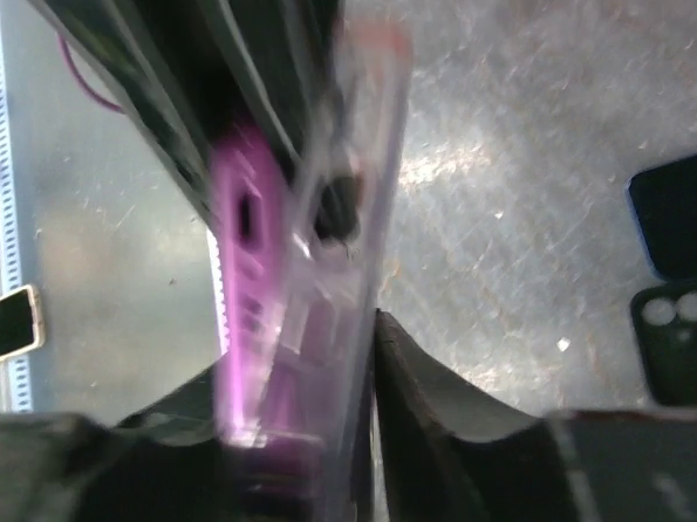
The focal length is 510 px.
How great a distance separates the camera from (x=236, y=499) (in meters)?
0.064

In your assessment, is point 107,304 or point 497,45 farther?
point 107,304

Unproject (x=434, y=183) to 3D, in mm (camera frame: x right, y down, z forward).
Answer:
(65, -59, 385)

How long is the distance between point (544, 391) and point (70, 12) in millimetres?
357

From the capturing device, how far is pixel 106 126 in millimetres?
571

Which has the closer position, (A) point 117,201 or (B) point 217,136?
(B) point 217,136

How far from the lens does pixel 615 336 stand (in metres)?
0.326

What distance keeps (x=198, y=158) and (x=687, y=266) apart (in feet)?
1.071

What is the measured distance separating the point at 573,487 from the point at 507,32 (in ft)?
1.265

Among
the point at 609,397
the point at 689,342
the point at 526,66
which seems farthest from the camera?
the point at 526,66

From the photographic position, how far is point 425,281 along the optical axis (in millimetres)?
388

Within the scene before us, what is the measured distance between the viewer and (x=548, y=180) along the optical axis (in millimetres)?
347

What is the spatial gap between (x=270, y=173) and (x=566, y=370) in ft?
1.082

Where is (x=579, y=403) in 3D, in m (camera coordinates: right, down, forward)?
(0.152, 0.094, 0.336)

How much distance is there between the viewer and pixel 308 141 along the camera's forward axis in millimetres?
63

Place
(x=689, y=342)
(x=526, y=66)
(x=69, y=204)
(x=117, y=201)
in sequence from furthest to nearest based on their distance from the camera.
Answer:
(x=69, y=204) → (x=117, y=201) → (x=526, y=66) → (x=689, y=342)

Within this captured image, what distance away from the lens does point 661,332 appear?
1.025 ft

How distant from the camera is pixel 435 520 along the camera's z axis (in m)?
0.062

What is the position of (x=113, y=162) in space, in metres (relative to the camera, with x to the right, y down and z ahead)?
(-0.267, -0.112, 0.563)

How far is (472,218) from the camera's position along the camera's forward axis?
0.371 meters

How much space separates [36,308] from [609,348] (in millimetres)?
629

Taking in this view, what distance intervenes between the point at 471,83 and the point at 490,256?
128 millimetres

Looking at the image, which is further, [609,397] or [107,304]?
[107,304]
